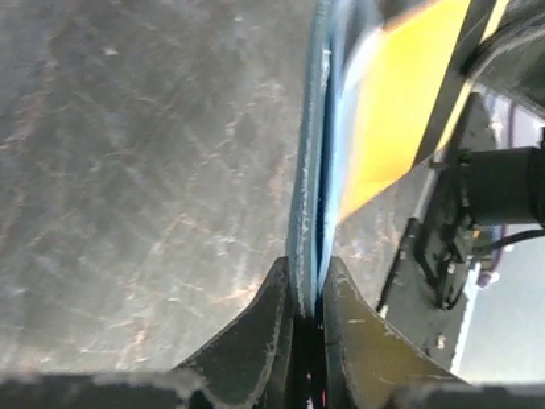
> Camera-to-spot at (449, 388) range?
a) 33 millimetres
b) 57 millimetres
a
> Camera-to-spot at (421, 220) range?
a) 296 millimetres
b) 208 millimetres
c) 420 millimetres
d) 147 millimetres
c
> Camera-to-spot at (378, 337) range?
a) 53 millimetres
b) 90 millimetres
b
> Camera-to-spot at (422, 285) range?
a) 724 millimetres
b) 414 millimetres
b
> Camera-to-spot at (234, 354) range?
a) 85 millimetres
b) 358 millimetres
c) 175 millimetres
d) 42 millimetres
a
> Camera-to-spot at (434, 83) range?
a) 97 millimetres
b) 155 millimetres
b
> Give the depth of the spot at (374, 70) relative to the camera.
a) 128 millimetres
b) 231 millimetres
a
